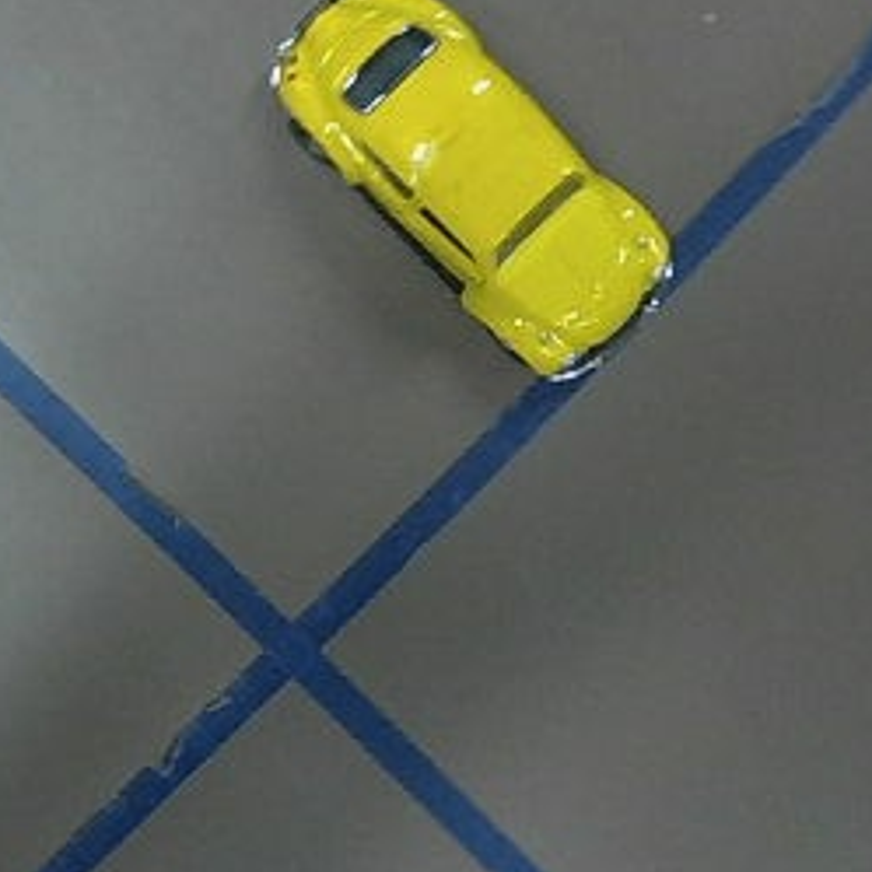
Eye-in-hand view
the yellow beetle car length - 0.10 m.
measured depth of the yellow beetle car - 0.35 m.
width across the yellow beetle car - 0.04 m.
